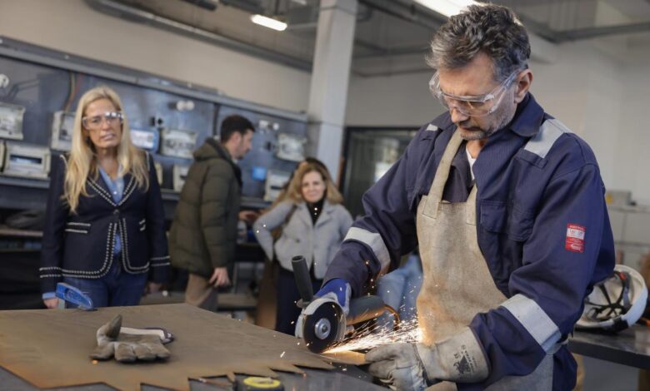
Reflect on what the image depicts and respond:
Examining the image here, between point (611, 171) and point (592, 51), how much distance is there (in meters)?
1.62

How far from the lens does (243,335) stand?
1.92 m

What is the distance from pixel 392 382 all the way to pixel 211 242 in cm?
300

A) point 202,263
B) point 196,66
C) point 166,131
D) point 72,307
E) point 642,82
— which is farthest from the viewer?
point 196,66

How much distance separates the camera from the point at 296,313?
14.9 feet

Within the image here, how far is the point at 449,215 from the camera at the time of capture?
1864 mm

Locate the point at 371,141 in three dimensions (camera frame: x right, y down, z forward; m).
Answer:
(0.87, -1.01, 11.75)

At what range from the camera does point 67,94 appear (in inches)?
203

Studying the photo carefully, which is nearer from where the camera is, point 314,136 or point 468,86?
point 468,86

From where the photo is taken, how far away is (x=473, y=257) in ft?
5.93

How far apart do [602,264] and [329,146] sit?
17.3 ft

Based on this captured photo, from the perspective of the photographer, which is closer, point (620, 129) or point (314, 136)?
point (314, 136)

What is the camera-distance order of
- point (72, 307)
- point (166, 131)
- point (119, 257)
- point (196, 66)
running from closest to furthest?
point (72, 307)
point (119, 257)
point (166, 131)
point (196, 66)

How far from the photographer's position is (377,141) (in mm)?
11672

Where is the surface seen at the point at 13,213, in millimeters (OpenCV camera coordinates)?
(-2479, 143, 5000)

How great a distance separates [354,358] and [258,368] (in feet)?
1.15

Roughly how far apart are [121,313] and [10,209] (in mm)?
3433

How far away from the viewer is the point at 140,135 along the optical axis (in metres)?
5.77

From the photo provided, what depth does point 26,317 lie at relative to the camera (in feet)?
6.06

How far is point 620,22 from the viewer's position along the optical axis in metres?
7.91

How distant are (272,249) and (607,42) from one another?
598 centimetres

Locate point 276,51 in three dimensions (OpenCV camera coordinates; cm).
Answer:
(-82, -244, 1059)

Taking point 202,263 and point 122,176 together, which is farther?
point 202,263
